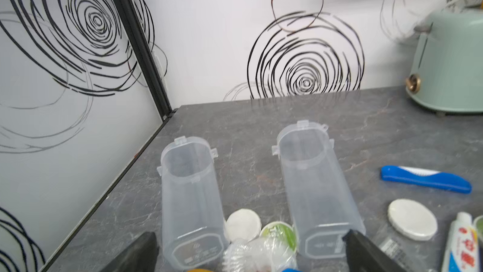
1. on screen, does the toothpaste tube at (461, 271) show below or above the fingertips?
below
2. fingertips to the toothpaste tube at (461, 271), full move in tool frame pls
19.5 centimeters to the right, then 10.8 centimeters down, then 4.6 centimeters forward
